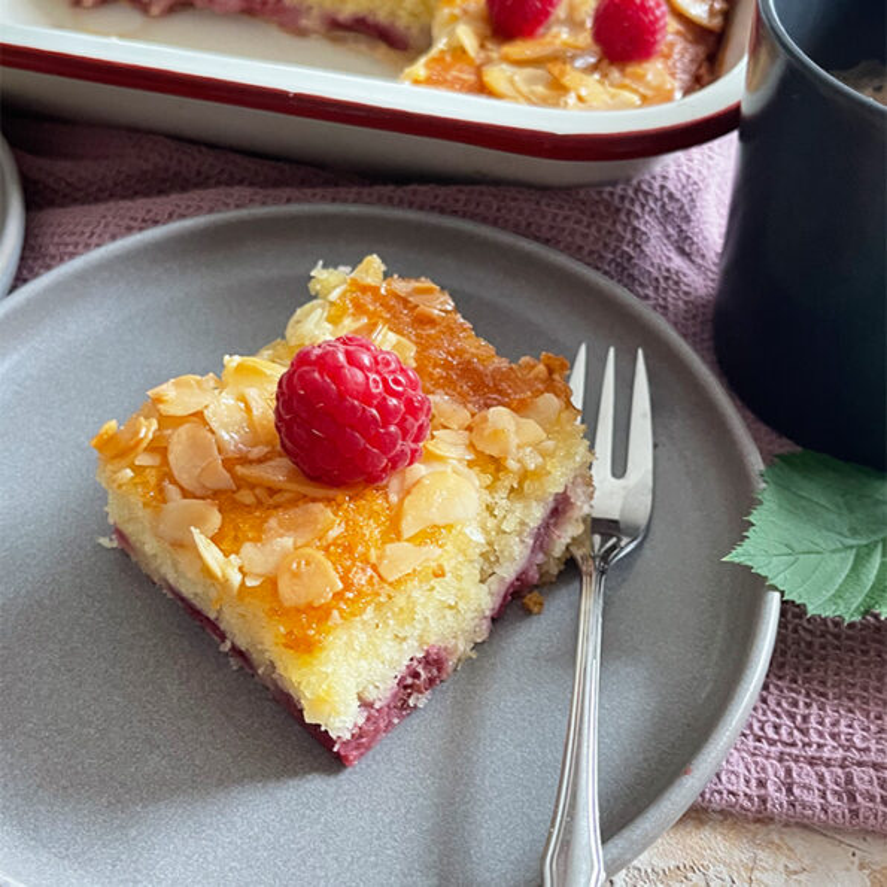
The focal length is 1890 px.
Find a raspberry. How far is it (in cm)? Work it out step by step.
Position in the image: (351, 412)
Opposite edges: (278, 388), (425, 437)
Size in pixels = sqrt((425 - 278)^2 + (437 - 388)^2) = 155 px
Real size ≈ 2.2 cm
Depth = focal length * real size / size in pixels = 1890 * 2.2 / 155 = 26.8 cm
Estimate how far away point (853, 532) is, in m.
0.295
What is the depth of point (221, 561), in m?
0.266
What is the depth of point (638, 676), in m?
0.281
